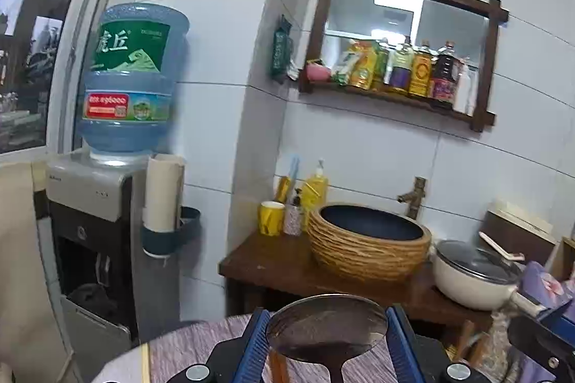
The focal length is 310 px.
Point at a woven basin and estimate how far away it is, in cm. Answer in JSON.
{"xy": [356, 241], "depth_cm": 79.1}
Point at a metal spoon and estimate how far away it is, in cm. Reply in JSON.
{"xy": [325, 331], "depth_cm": 11.1}
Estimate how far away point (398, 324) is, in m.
0.103
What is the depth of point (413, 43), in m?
0.972
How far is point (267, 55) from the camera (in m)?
0.797
